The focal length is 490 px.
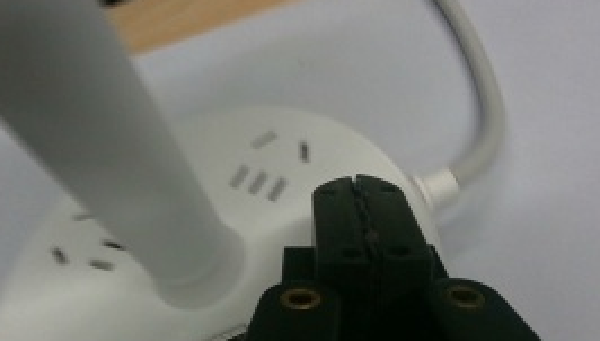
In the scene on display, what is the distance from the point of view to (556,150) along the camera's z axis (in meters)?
0.154

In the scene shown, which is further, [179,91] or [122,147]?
[179,91]

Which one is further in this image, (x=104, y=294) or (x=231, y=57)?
(x=231, y=57)

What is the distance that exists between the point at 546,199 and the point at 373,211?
80 millimetres

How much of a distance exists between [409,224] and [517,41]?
135mm

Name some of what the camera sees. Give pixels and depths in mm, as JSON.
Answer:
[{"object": "slanting stem", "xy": [53, 91], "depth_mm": 69}]

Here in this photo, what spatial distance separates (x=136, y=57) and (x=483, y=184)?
16.8 cm

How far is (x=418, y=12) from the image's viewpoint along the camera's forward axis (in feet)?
0.689

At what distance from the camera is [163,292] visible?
0.367ft

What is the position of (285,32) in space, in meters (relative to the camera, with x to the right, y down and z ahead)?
(-0.006, -0.061, 0.221)

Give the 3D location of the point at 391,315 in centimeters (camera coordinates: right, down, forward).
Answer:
(1.5, 2.3, 7.6)

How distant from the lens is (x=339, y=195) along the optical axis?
0.322 ft

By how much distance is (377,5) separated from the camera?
219mm

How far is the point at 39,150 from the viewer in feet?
0.251

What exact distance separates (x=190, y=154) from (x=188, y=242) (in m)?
0.048

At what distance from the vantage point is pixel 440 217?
0.147m

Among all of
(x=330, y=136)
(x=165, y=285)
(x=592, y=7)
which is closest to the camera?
(x=165, y=285)

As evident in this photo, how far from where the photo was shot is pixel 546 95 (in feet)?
0.554
